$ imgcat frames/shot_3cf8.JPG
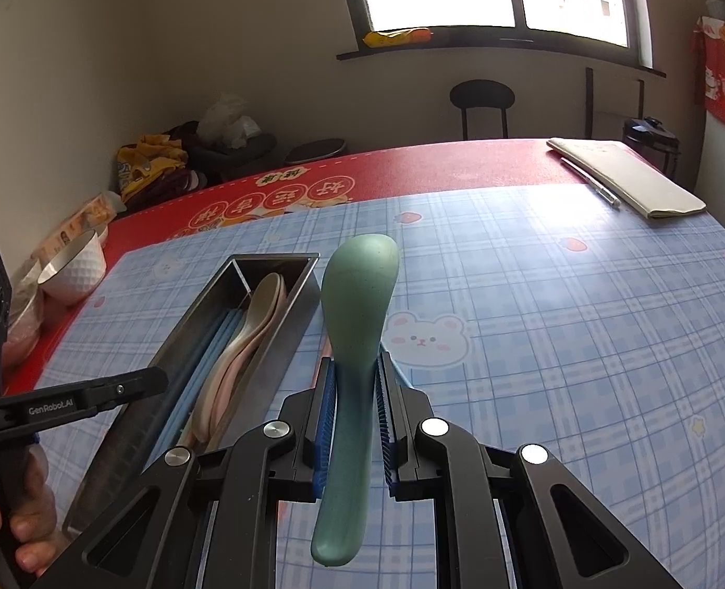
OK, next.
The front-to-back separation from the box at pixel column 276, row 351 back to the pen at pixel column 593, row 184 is 13 cm.
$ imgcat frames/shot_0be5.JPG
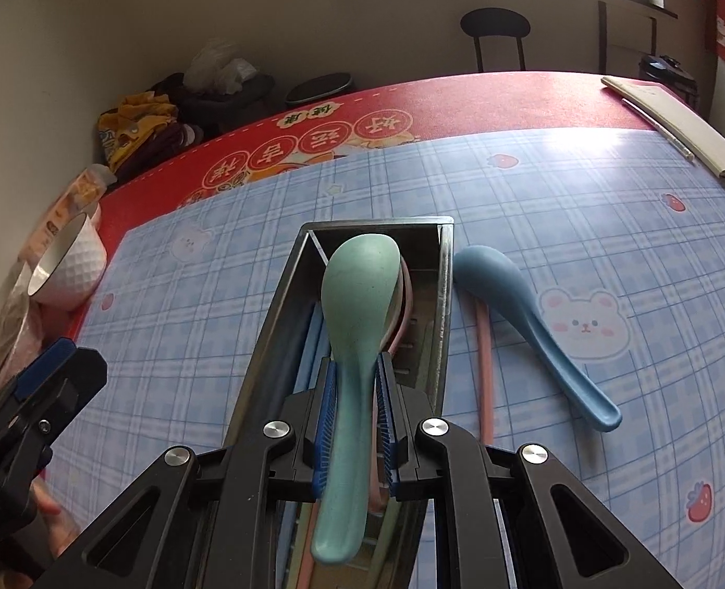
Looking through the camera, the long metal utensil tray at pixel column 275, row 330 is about 17 cm away.
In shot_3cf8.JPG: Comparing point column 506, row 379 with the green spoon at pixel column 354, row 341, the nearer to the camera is the green spoon at pixel column 354, row 341.
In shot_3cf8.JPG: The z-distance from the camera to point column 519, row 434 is 16 cm.
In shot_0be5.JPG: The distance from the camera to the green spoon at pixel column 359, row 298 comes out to 13 cm.
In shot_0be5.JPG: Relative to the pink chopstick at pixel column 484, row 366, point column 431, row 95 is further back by 21 cm.
